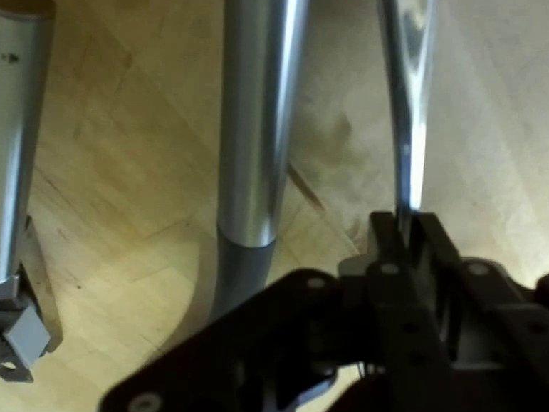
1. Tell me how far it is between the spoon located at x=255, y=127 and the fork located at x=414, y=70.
~4.4 centimeters
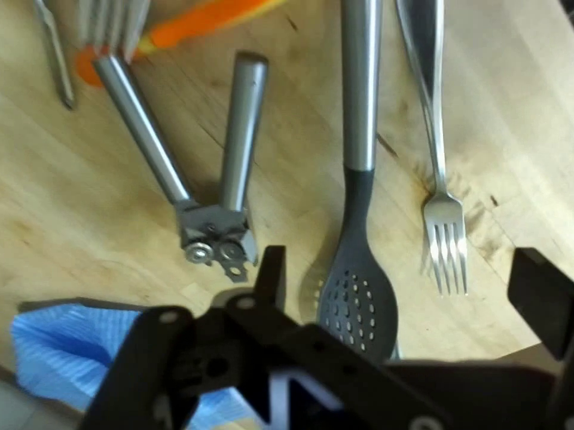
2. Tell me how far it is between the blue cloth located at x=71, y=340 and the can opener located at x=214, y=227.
~24.5 centimeters
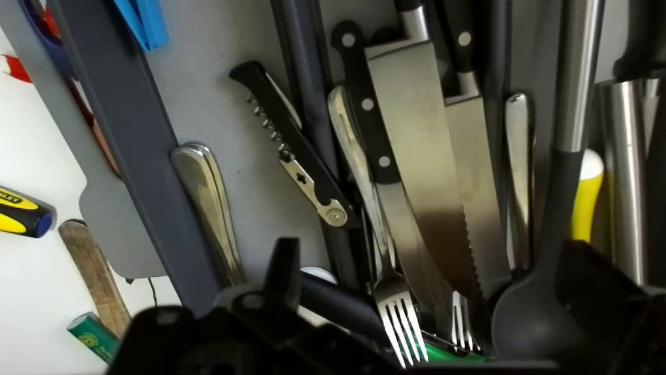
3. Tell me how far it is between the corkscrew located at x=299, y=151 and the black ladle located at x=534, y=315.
~21.0 centimeters
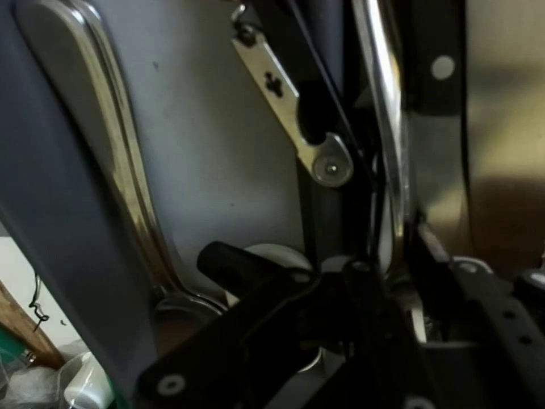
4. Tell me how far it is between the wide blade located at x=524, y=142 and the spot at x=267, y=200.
~10.6 centimeters
